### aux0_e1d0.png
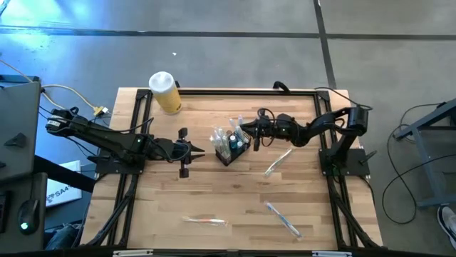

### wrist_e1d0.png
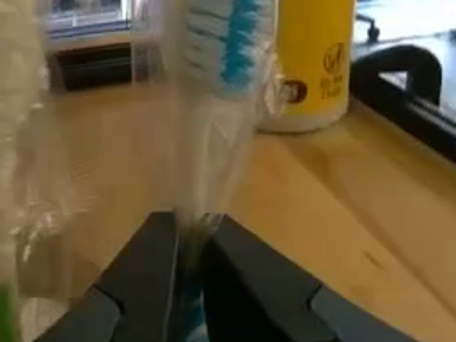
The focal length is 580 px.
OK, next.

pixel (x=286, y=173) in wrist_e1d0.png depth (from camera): 40cm
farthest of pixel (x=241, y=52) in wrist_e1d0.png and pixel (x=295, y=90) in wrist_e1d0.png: Pixel (x=295, y=90) in wrist_e1d0.png
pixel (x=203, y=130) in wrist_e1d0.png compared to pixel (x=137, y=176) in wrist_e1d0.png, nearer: Pixel (x=203, y=130) in wrist_e1d0.png
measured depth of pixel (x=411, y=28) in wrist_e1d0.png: 315cm
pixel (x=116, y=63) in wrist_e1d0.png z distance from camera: 55cm
